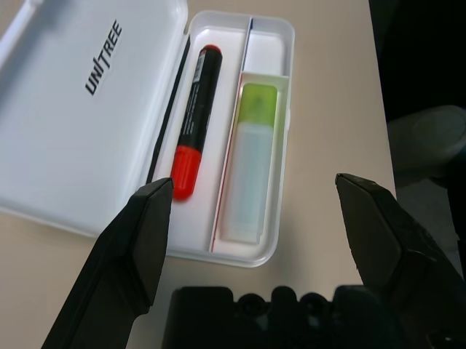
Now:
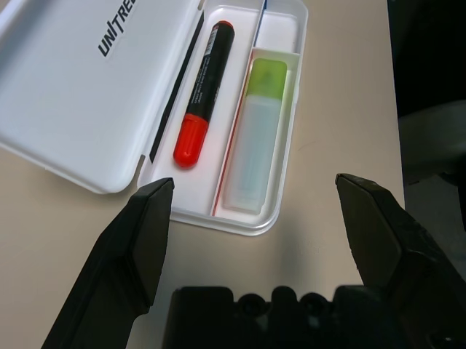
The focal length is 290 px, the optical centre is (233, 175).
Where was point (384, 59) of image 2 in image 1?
[371, 77]
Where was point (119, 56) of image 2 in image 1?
[105, 92]
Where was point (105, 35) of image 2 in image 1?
[92, 73]
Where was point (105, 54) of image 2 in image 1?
[92, 92]
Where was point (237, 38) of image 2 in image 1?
[225, 61]
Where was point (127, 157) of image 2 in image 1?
[120, 196]
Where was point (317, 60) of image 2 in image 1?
[305, 80]
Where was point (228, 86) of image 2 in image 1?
[219, 111]
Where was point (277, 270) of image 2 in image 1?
hidden
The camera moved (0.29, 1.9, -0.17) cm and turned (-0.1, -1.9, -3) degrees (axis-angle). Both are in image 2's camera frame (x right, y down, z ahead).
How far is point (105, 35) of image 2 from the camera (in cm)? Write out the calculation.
Same point in image 1: (92, 73)
Lens distortion: small
With the camera's turn undone = (92, 73) rotated by (0.1, 1.9, 3) degrees = (109, 67)
Disparity in y = 67 − 35 = 32 px
Pixels from centre = 67 − 175 = -108 px
Depth = (focal length × move down − pixels from centre × move ahead) ÷ disparity = (290 × 1.9 − (-108) × (-0.17)) ÷ 32 = (551 − 18.36) ÷ 32 = 532.64 ÷ 32 = 16.6 cm
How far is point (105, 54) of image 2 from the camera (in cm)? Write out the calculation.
Same point in image 1: (92, 92)
Lens distortion: small
With the camera's turn undone = (92, 92) rotated by (0.1, 1.9, 3) degrees = (108, 86)
Disparity in y = 86 − 54 = 32 px
Pixels from centre = 86 − 175 = -89 px
Depth = (focal length × move down − pixels from centre × move ahead) ÷ disparity = (290 × 1.9 − (-89) × (-0.17)) ÷ 32 = (551 − 15.13) ÷ 32 = 535.87 ÷ 32 = 16.7 cm
